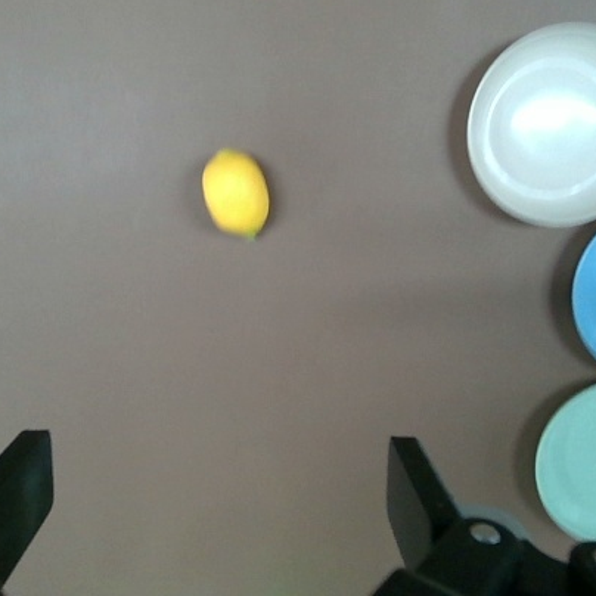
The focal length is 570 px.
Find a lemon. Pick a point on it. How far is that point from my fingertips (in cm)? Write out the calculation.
Where the fingertips would meet: at (221, 464), depth ≈ 16.4 cm
Lemon: at (235, 192), depth ≈ 55.6 cm
Ahead = object depth − fingertip depth = 55.6 − 16.4 = 39.2 cm
Right of the fingertips ≈ -1.1 cm
Down from the fingertips ≈ -11.6 cm
Total distance = √(ahead² + right² + down²) = √(39.2² + (-1.1)² + (-11.6)²) = 40.9 cm
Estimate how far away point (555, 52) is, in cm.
58.1
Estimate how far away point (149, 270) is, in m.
0.630
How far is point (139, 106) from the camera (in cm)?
60.5
